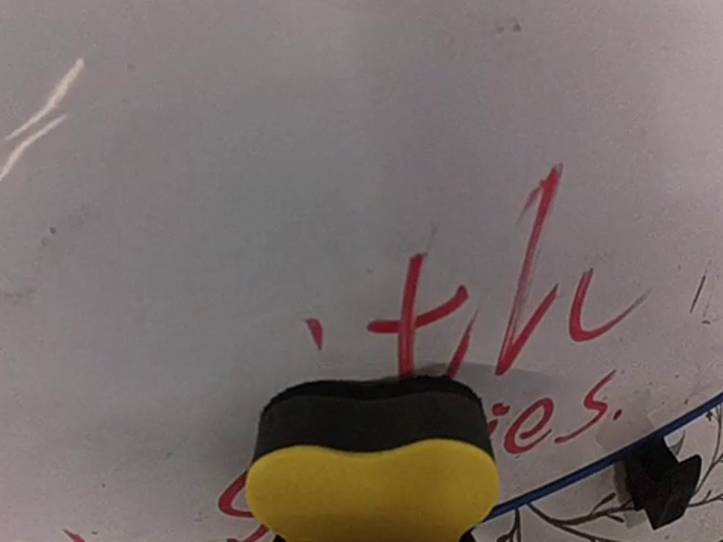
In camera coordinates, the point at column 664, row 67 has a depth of 0.068 metres.
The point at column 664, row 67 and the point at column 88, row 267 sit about 0.090 metres from each other.
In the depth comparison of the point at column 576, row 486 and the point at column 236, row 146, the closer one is the point at column 236, row 146.
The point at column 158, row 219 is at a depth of 0.062 metres.
